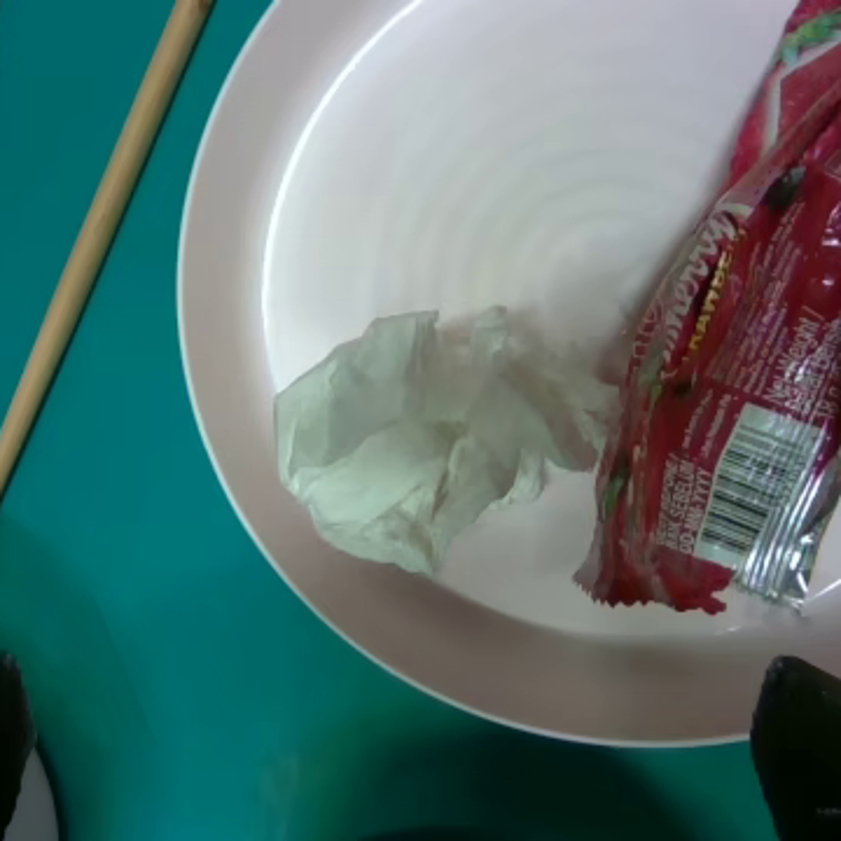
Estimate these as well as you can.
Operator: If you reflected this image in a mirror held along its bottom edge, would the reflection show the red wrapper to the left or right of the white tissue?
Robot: right
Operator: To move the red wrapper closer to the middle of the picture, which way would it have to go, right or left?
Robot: left
